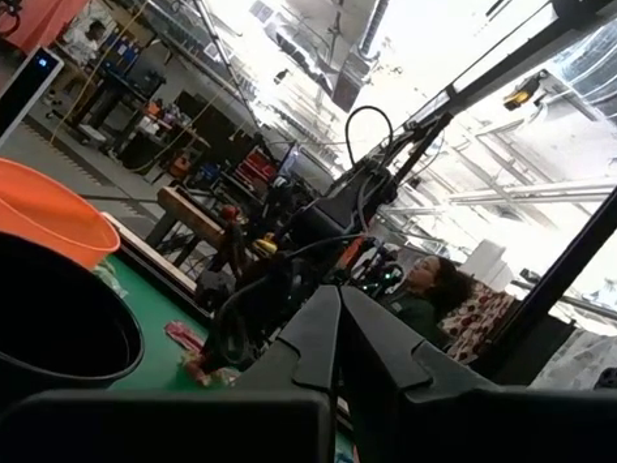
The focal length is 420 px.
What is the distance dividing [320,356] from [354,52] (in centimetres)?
492.6

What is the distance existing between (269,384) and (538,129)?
423.3cm

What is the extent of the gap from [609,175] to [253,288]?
382.4 cm

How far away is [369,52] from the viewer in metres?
4.12

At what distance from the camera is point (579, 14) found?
1657 millimetres

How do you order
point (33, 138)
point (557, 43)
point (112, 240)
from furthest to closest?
point (33, 138) > point (557, 43) > point (112, 240)

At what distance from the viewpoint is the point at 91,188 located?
4.03 m

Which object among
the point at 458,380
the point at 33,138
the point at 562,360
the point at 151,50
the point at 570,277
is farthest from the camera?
the point at 151,50

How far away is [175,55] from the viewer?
15.969 feet

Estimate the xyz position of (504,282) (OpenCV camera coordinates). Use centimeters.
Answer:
(203.5, 53.0, 439.7)

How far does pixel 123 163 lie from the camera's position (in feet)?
16.61

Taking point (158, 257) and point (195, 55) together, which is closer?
point (158, 257)

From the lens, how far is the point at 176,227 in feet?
6.62

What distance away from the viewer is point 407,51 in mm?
3902

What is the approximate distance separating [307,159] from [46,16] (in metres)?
3.03

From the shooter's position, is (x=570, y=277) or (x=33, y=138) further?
(x=33, y=138)

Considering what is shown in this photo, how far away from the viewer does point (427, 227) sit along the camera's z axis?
15.981ft

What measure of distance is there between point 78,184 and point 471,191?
4.06 meters

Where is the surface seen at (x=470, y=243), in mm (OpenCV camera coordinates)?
(1812, 133, 4746)

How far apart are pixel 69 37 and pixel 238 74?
73.92 inches

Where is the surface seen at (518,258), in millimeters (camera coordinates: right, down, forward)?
(2162, 283, 4353)

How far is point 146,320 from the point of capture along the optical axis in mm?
615

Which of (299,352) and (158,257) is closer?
(299,352)
